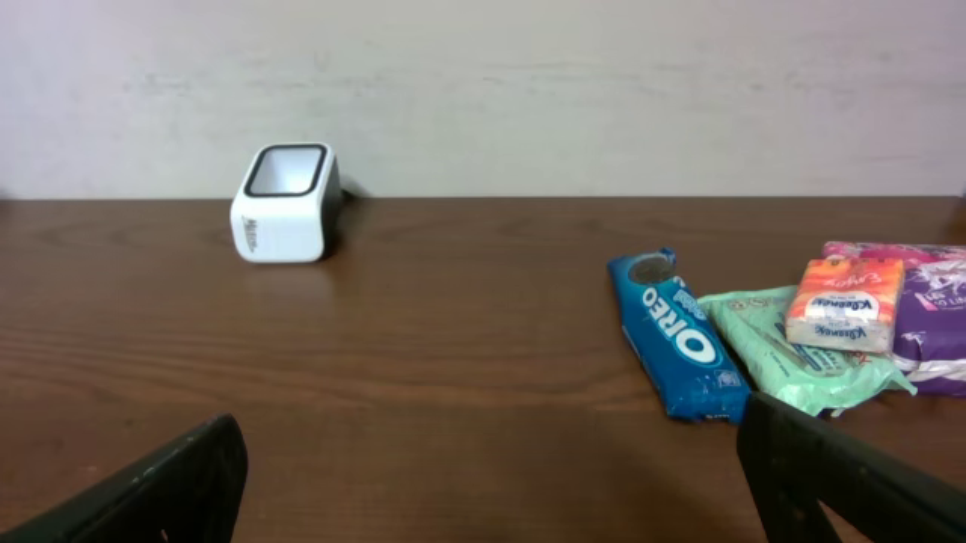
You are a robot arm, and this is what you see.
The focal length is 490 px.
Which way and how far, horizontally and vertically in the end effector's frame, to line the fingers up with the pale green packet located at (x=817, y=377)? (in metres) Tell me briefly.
Shift 0.203 m to the right and 0.110 m down.

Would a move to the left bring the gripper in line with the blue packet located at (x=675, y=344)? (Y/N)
N

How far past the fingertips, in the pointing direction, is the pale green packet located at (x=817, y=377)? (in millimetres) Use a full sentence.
Counting only the direction the gripper points, the pale green packet located at (x=817, y=377) is ahead of the jaw tips by 169 mm.

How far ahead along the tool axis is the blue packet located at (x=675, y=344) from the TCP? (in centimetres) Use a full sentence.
The remaining forward travel before the fingers are even with the blue packet located at (x=675, y=344) is 20.5 cm.

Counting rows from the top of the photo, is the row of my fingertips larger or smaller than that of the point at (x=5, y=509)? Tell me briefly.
The row number is smaller for the fingertips.

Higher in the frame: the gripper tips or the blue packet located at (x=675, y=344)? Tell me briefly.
In the frame, the blue packet located at (x=675, y=344) appears higher than the gripper tips.

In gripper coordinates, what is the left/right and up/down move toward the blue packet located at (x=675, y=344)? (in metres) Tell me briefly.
You'd move 0.130 m to the right and 0.110 m down.

